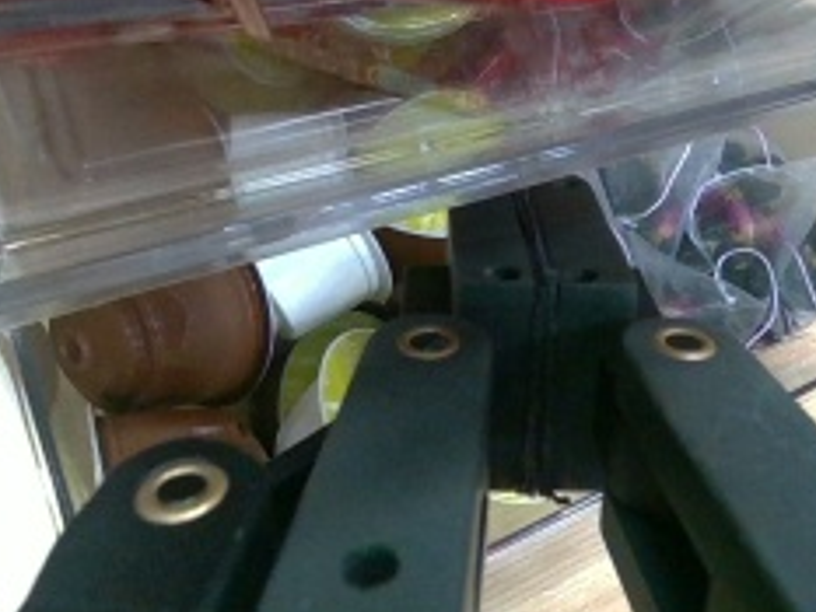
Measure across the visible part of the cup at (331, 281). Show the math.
Real size ≈ 2.9 cm
Edges: (272, 302), (385, 264)
Size in the image = √((385 − 272)² + (302 − 264)²) = 119 px
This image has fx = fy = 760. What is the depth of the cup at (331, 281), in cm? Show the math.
Distance from the camera = focal length × real size / size in the image = 760 × 2.9 / 119 = 18.5 cm
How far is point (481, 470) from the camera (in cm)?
6.3
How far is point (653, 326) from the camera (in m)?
0.081
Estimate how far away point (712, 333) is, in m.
0.080
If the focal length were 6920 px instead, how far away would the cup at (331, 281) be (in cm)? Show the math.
Distance from the camera = focal length × real size / size in the image = 6920 × 2.9 / 119 = 168.6 cm
